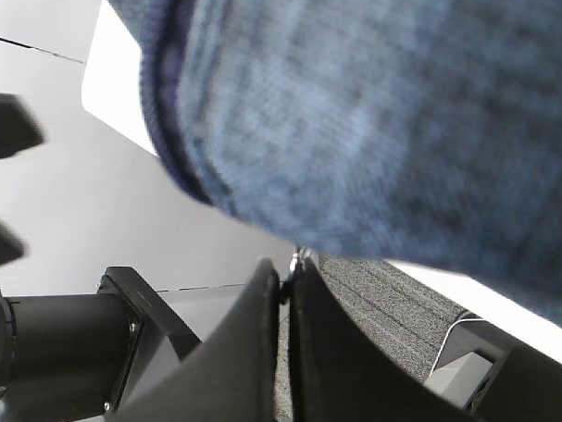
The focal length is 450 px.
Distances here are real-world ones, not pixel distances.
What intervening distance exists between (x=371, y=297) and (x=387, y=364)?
41.55 inches

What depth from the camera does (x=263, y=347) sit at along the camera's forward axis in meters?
0.078

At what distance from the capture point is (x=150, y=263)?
2.931 feet

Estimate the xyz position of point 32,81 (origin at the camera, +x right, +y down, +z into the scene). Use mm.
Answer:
(-380, -198, 700)

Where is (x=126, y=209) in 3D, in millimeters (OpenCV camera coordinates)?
(-282, -3, 838)

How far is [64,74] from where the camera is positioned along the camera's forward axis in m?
0.732

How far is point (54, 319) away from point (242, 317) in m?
0.317

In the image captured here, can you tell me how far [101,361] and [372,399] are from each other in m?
0.356

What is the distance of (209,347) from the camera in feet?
0.257

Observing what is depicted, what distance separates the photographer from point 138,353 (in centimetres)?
37.9

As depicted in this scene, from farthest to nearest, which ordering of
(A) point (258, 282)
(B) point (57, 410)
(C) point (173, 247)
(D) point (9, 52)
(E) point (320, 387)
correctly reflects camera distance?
(C) point (173, 247) → (D) point (9, 52) → (B) point (57, 410) → (A) point (258, 282) → (E) point (320, 387)

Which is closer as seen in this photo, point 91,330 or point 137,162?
point 91,330

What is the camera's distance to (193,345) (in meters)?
0.361

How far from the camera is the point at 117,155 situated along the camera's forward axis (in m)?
0.806

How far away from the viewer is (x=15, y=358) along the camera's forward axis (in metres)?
0.325

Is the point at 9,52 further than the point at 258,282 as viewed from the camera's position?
Yes

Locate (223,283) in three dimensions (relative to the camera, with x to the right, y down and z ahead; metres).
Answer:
(-0.128, 0.161, 1.020)

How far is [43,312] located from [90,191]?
1.556 feet

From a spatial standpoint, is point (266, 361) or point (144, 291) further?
point (144, 291)

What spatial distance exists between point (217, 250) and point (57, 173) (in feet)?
1.185

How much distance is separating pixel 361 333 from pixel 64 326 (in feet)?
1.087

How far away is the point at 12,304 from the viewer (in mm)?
343

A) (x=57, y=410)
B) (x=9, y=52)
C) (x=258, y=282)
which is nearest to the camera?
(x=258, y=282)
